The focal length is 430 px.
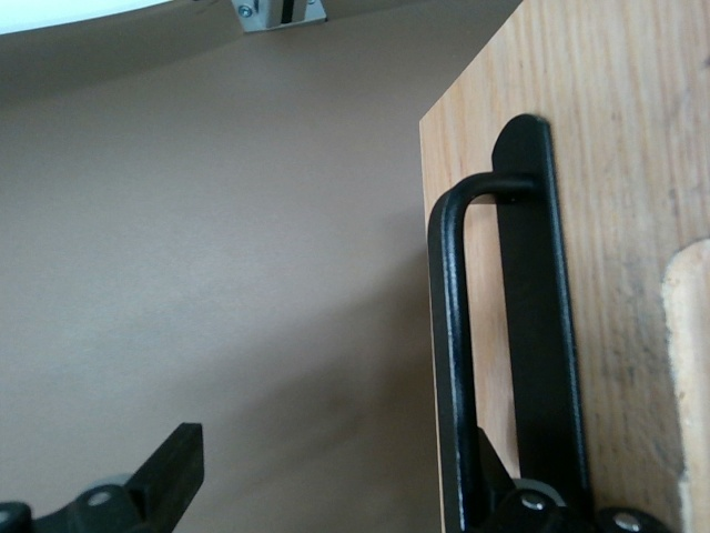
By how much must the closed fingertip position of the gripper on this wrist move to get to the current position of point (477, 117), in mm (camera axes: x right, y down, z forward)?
(59, -113, 3)

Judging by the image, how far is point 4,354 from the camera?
29.9 cm

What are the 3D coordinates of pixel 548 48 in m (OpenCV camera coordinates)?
(0.058, -0.068, 0.130)

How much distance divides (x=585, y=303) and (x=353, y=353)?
25.5cm

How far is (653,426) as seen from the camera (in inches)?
3.94

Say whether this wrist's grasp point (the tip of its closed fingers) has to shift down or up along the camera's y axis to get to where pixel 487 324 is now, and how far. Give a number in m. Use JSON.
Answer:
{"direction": "up", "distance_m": 0.033}

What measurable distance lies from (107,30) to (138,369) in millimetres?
265

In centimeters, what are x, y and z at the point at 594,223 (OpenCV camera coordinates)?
(6.3, -1.3, 11.5)

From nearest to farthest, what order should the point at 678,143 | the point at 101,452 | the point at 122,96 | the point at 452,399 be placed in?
the point at 678,143 < the point at 452,399 < the point at 101,452 < the point at 122,96

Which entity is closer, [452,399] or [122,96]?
[452,399]

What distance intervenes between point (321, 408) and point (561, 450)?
248mm

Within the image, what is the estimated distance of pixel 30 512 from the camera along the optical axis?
9.9 cm

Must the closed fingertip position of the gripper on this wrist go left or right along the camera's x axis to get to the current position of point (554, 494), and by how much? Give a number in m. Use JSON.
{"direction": "right", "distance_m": 0.065}

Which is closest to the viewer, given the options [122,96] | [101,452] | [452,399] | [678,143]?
[678,143]

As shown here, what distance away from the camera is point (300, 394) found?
0.343 metres

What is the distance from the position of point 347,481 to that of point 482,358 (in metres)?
0.233

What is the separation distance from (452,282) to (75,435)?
0.313 m

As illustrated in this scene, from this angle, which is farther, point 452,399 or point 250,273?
point 250,273

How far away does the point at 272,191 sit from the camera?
355mm

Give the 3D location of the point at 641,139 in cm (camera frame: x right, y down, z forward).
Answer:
(6.8, -3.2, 10.2)

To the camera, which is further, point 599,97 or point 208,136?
point 208,136

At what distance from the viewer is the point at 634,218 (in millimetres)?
104

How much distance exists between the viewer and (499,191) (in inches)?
5.19

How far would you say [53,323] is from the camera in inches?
12.13

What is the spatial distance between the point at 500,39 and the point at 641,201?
0.278ft

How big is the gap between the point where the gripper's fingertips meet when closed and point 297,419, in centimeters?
19.2

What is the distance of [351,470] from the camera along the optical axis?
0.347 m
